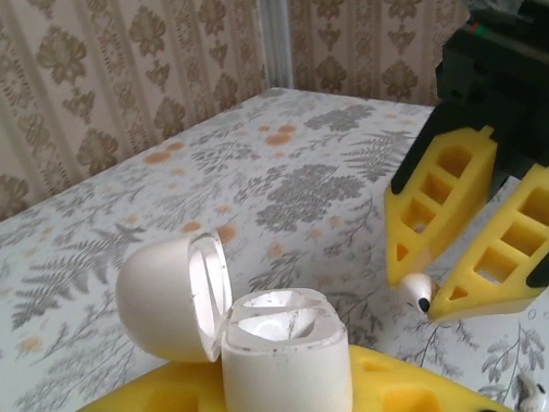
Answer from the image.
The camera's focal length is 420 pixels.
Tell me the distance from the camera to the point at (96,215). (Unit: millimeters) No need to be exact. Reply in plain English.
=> The point at (96,215) is at a depth of 508 mm.
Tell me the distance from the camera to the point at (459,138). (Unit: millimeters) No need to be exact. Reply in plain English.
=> The point at (459,138) is at a depth of 146 mm.
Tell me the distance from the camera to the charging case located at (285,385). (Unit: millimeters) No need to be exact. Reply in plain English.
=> The charging case located at (285,385) is at a depth of 59 mm.
